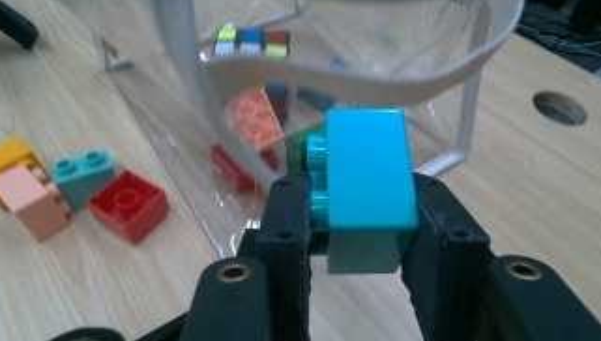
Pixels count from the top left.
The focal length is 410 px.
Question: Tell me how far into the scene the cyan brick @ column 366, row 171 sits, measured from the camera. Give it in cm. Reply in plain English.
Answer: The estimated depth of the cyan brick @ column 366, row 171 from the camera is 9.5 cm.

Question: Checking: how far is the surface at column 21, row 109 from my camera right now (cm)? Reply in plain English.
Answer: Along the camera's viewing axis, the surface at column 21, row 109 is 32.1 cm out.

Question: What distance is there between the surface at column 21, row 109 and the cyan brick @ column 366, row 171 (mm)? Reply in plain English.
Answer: As the crow flies, the surface at column 21, row 109 to the cyan brick @ column 366, row 171 is 325 mm.

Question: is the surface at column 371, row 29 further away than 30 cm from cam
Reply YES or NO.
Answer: YES.

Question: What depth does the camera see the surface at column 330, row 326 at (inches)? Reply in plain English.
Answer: In camera coordinates, the surface at column 330, row 326 has a depth of 8.6 in.

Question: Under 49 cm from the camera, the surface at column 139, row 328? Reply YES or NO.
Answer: YES.

